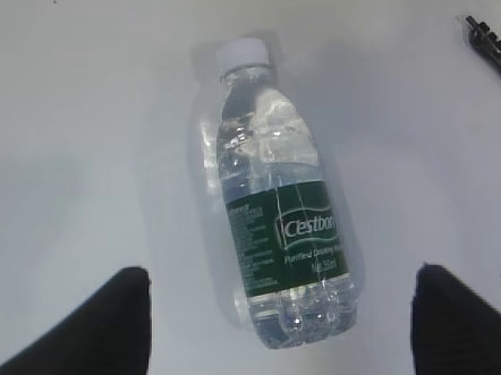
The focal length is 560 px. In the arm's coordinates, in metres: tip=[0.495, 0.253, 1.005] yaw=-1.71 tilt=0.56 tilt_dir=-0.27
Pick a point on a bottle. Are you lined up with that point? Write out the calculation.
Bottle: pixel (298, 284)
Where the gripper would land: (249, 280)
Offset right in the image ~ 0.026 m
Offset up in the image ~ -0.002 m
Image right, in the arm's axes = (cos(yaw), sin(yaw)) = (cos(-1.71), sin(-1.71)) = (-0.139, -0.990)
Image up, in the arm's axes = (-sin(yaw), cos(yaw)) = (0.990, -0.139)
Move = offset right * image right + offset up * image up = 0.026 * (-0.139, -0.990) + (-0.002) * (0.990, -0.139) = (-0.006, -0.025) m
Goal = tip + move = (0.495, 0.253) + (-0.006, -0.025) = (0.489, 0.228) m
Distance to move = sqrt((-0.006)**2 + (-0.025)**2) = 0.026 m
Lined up (within 0.02 m)? 0.026 >= 0.02, so no
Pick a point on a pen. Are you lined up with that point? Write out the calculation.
Pen: pixel (484, 41)
Where the gripper would land: (249, 280)
Offset right in the image ~ 0.156 m
Offset up in the image ~ 0.157 m
Image right, in the arm's axes = (cos(yaw), sin(yaw)) = (cos(-1.71), sin(-1.71)) = (-0.139, -0.990)
Image up, in the arm's axes = (-sin(yaw), cos(yaw)) = (0.990, -0.139)
Move = offset right * image right + offset up * image up = 0.156 * (-0.139, -0.990) + 0.157 * (0.990, -0.139) = (0.134, -0.176) m
Goal = tip + move = (0.495, 0.253) + (0.134, -0.176) = (0.629, 0.077) m
Distance to move = sqrt(0.134**2 + (-0.176)**2) = 0.221 m
Lined up (within 0.02 m)? 0.221 >= 0.02, so no
